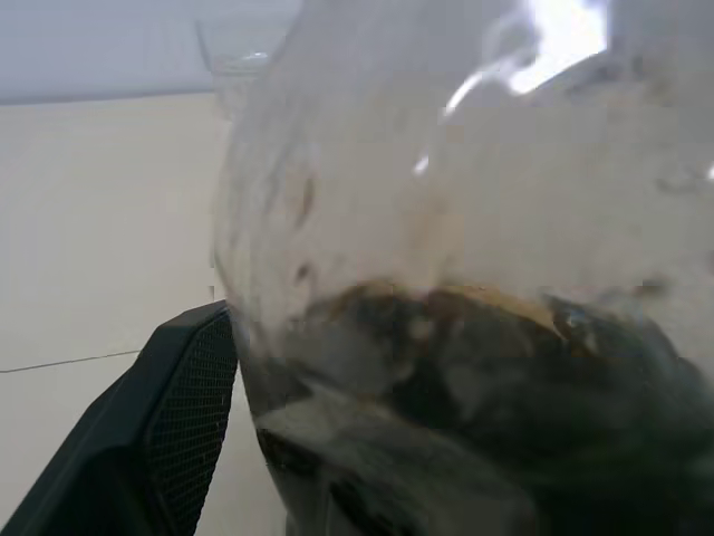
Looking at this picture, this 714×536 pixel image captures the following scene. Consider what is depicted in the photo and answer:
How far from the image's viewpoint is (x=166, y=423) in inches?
2.50

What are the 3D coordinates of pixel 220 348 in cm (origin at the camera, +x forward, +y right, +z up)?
(8.4, -2.6, -1.5)

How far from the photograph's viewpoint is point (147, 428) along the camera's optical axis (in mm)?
60

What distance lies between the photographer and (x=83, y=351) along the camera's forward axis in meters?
0.18

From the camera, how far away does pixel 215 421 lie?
80mm

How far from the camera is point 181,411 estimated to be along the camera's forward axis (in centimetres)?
6.8

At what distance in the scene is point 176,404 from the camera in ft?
0.22

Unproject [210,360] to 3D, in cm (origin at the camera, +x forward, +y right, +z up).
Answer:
(7.9, -2.6, -1.6)

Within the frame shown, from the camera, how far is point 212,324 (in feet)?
0.27

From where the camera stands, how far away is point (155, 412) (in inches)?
2.43

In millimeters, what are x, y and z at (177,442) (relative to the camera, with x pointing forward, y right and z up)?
(66, -27, -26)

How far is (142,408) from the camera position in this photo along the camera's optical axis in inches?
2.42
